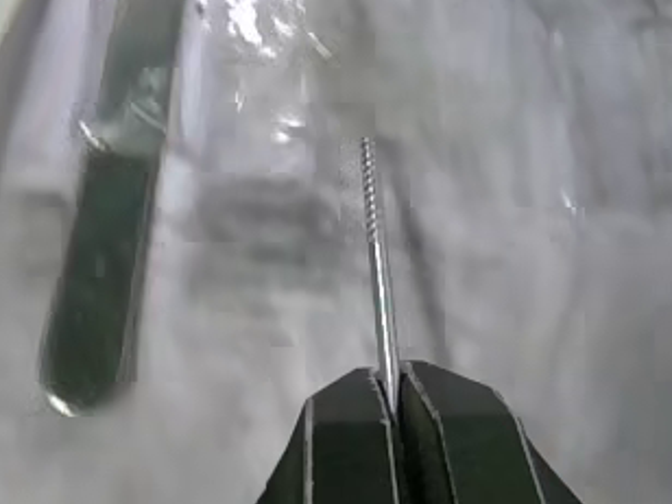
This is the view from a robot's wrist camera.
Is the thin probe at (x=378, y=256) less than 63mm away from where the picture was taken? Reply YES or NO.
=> NO
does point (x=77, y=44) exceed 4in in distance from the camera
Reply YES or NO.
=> YES
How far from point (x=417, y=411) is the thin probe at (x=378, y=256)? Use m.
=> 0.046
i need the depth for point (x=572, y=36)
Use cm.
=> 15.6
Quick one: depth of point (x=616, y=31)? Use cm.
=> 15.7
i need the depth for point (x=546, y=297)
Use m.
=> 0.136
